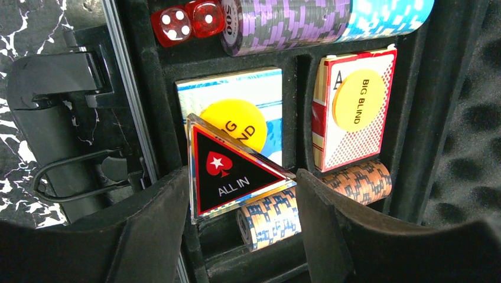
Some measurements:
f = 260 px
- how far is the dark triangular marker away from the gripper tips
Use centimetres.
- 0.6 cm
